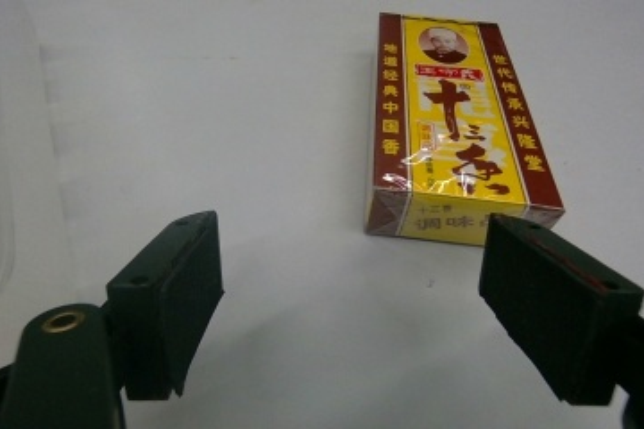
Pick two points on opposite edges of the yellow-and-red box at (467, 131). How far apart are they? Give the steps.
Physical size ~ 5.9 cm
Opposite edges: (375, 125), (539, 136)
Apparent size = sqrt((539 - 375)**2 + (136 - 125)**2) = 164 px
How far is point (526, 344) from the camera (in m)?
0.08
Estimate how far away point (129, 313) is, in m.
0.06
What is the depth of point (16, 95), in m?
0.17
